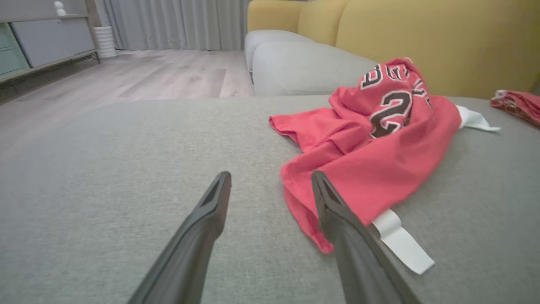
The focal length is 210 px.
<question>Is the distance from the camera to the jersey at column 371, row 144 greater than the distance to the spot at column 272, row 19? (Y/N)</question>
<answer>N</answer>
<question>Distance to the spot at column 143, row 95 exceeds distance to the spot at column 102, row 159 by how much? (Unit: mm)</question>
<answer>approx. 1246 millimetres</answer>
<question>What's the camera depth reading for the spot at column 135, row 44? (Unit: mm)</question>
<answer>approx. 3105 millimetres</answer>
